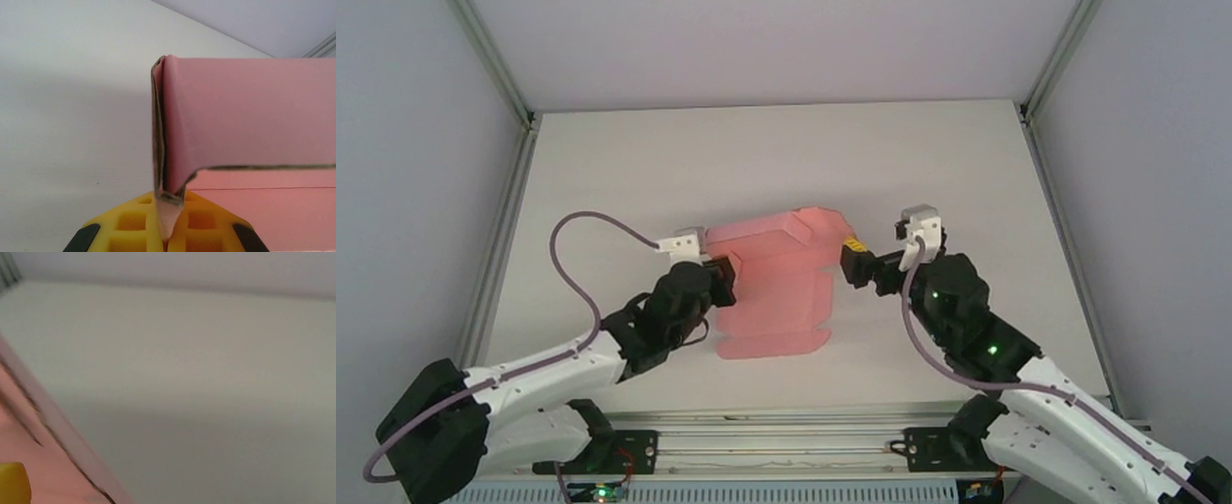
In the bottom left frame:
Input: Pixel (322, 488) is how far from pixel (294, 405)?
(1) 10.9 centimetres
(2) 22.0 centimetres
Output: 1
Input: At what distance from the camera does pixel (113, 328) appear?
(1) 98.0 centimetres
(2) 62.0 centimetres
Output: 2
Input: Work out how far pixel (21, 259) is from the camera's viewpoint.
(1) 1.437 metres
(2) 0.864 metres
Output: 2
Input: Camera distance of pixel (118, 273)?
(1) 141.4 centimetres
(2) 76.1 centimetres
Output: 2
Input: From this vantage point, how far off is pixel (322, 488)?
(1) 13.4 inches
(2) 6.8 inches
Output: 1
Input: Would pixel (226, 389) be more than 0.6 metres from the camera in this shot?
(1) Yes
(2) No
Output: 2
